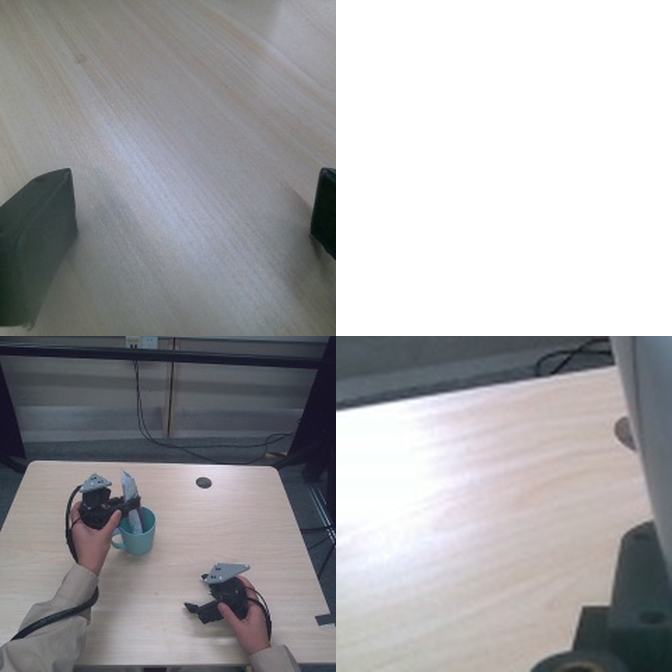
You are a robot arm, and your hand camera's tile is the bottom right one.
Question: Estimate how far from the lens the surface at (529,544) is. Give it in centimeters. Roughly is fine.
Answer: Around 32 cm.

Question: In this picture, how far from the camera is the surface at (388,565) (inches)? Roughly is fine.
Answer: 12 in, roughly.

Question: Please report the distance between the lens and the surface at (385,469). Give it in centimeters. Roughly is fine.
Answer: The camera is 36 cm from the surface at (385,469).

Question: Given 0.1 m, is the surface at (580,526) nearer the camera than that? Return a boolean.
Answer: false

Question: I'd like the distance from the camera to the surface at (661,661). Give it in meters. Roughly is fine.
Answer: The depth is 0.07 m.

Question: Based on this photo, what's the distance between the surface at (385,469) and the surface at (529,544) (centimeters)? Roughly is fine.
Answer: 9 cm

